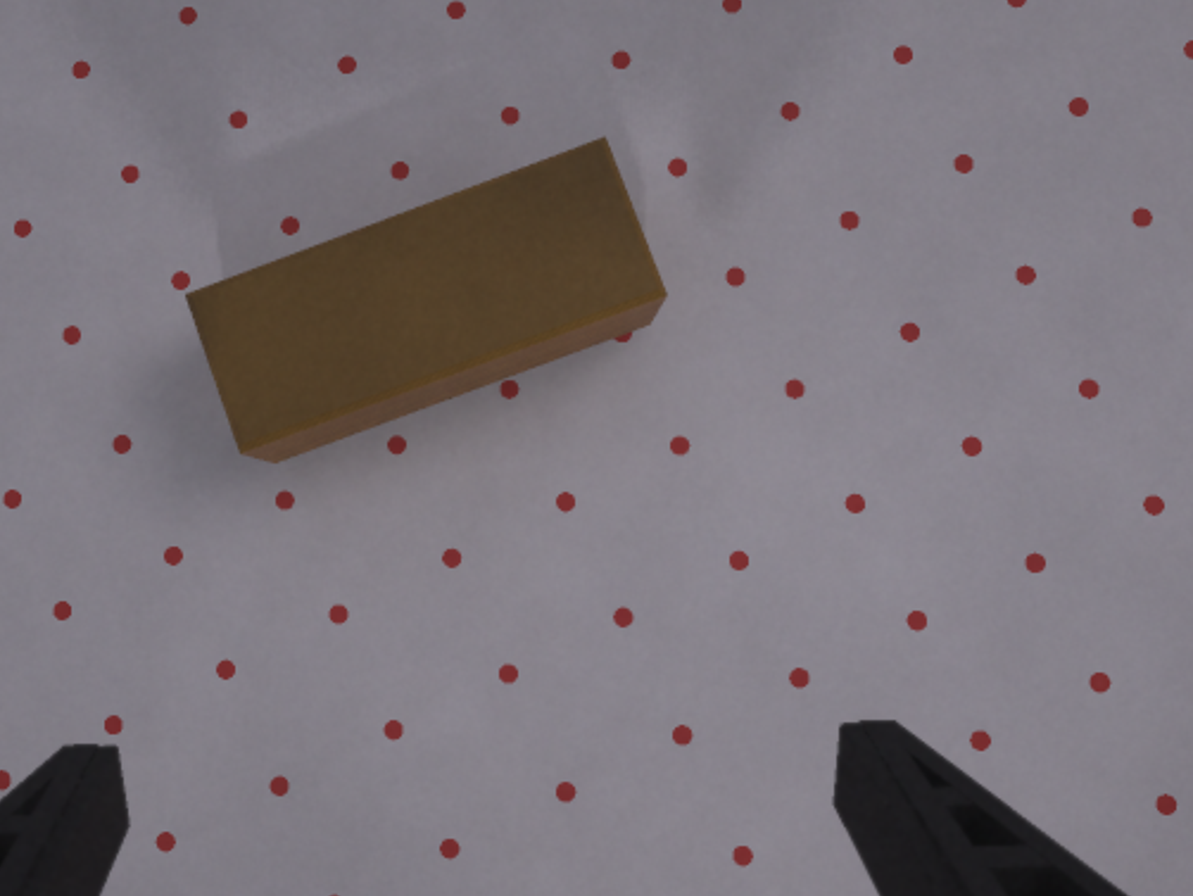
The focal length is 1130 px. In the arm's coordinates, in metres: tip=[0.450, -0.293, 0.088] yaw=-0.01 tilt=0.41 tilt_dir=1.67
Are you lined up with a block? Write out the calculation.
Block: at (428, 305)
Where the gripper would land: (499, 672)
Gap right in the picture ≈ -0.009 m
Gap up in the picture ≈ 0.068 m
Picture right, in the arm's axes = (cos(yaw), sin(yaw)) = (cos(-0.01), sin(-0.01)) = (1.000, -0.010)
Picture up, in the arm's axes = (-sin(yaw), cos(yaw)) = (0.010, 1.000)
Move = gap right × picture right + gap up × picture up = -0.009 × (1.000, -0.010) + 0.068 × (0.010, 1.000) = (-0.008, 0.068) m
New position = tip + move = (0.450, -0.293) + (-0.008, 0.068) = (0.442, -0.225) m
Distance to move = √((-0.008)² + 0.068²) = 0.068 m
Lined up (within 0.02 m)? 0.068 ≥ 0.02, so no
